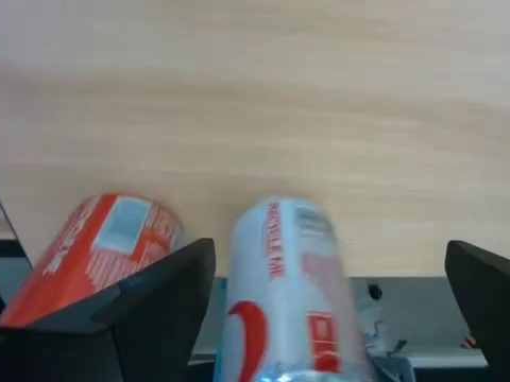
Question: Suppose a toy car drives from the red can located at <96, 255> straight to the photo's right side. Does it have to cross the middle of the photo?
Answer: Yes.

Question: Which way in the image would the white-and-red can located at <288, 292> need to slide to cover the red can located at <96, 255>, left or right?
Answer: Left.

